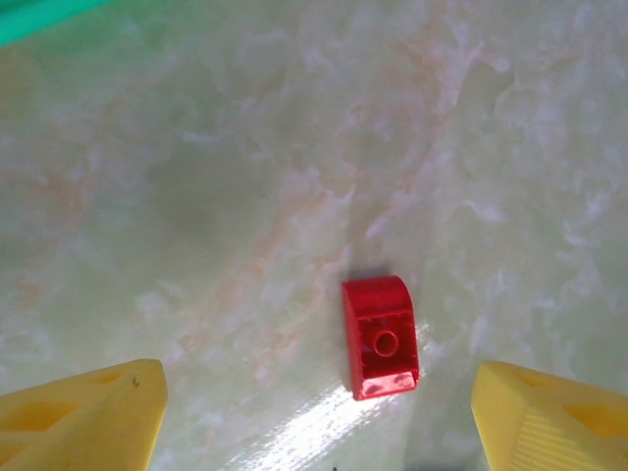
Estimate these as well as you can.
1. Tell which is farther away: pixel 249,38 or the green bin near 38,16.
Pixel 249,38
2. Is the loose red lego near 381,337 or pixel 534,277 the nearer one?
The loose red lego near 381,337
3. Estimate, in the real 3D scene, the distance from the loose red lego near 381,337 to the green bin near 38,16. Report lengths in cm.
20.9 centimetres
